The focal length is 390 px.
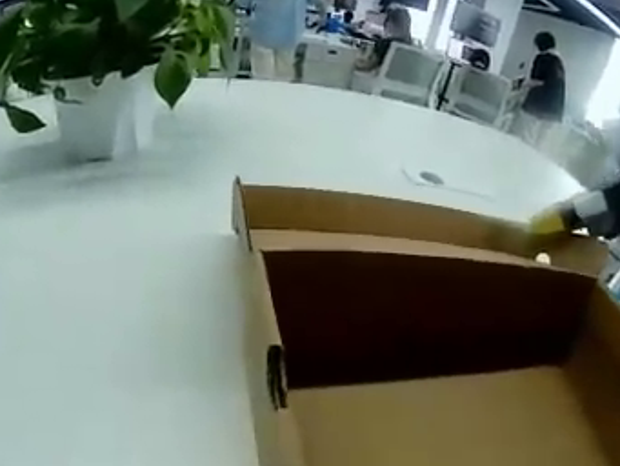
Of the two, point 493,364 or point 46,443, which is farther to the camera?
point 493,364

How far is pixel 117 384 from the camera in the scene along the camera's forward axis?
20.6 cm

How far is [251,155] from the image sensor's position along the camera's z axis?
1.728 ft

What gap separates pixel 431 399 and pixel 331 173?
0.348 meters

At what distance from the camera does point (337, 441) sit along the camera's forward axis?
7.61 inches

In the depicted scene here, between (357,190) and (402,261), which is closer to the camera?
(402,261)

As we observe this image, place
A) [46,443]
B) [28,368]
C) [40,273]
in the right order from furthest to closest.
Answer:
[40,273], [28,368], [46,443]

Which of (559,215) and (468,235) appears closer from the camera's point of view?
(559,215)

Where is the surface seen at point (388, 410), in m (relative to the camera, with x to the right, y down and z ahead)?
(0.050, 0.110, 0.219)

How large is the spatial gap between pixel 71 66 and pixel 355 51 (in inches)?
112.84

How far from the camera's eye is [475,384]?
249 millimetres

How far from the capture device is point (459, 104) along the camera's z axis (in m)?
3.109

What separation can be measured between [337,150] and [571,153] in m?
4.591

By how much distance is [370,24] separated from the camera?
2.919 m

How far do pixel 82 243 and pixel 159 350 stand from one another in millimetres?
160

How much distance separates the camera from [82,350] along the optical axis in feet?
0.731

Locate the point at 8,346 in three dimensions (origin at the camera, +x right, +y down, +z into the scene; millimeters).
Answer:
(-225, 66, 211)

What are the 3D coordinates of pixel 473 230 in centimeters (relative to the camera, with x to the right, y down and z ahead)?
(17.9, -1.1, 40.0)

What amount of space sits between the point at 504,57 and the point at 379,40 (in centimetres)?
347.7

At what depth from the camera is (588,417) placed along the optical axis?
0.237 meters

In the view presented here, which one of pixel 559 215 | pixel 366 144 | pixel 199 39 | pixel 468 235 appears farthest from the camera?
pixel 366 144

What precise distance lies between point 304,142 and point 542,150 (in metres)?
3.601

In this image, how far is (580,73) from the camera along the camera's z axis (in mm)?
3909
